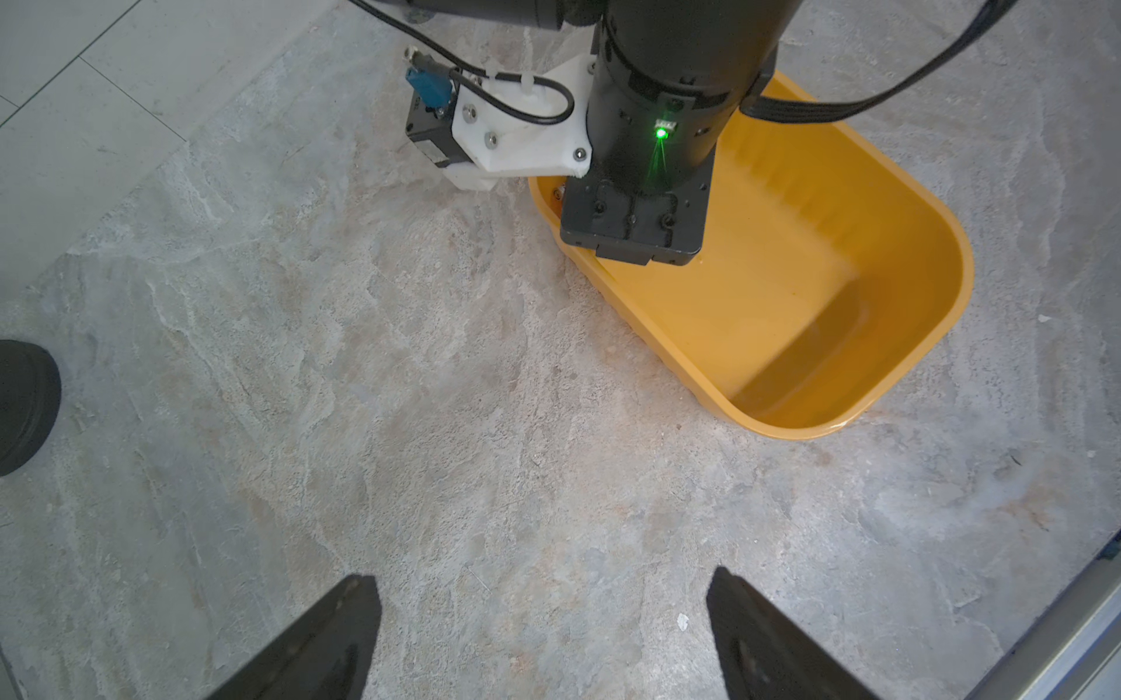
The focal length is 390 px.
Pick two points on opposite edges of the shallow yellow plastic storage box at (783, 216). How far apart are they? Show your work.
Physical size ≈ 16.6 cm
Opposite edges: (647, 342), (866, 141)
Size in the image = √((866 − 647)² + (342 − 141)²) = 297 px
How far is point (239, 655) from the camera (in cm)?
27.5
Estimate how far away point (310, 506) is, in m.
0.289
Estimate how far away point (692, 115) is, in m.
0.139
